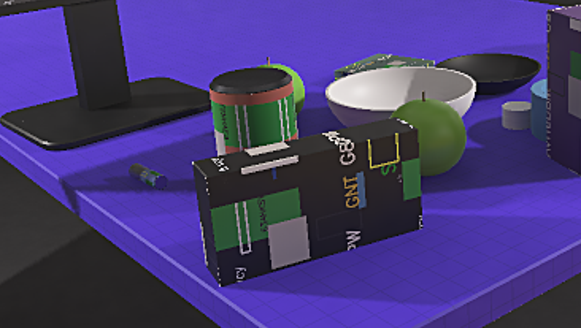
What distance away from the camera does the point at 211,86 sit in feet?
2.597

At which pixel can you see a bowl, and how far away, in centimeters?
(396,92), 100.9 centimeters

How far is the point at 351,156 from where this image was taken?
0.677m

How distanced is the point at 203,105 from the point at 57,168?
202mm

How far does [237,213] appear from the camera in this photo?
2.155 feet

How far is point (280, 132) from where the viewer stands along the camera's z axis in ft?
2.588

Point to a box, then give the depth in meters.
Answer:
(307,198), 0.674 meters

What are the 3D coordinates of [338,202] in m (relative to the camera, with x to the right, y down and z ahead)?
(0.038, 0.030, 0.686)

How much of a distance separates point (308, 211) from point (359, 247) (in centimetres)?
5.8

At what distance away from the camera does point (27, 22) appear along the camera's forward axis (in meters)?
1.700

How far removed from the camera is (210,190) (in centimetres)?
64.4

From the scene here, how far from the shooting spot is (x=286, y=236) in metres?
0.678

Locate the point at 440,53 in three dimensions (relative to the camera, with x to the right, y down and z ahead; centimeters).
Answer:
(21.8, -16.2, 125.3)

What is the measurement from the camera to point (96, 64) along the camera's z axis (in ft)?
3.567
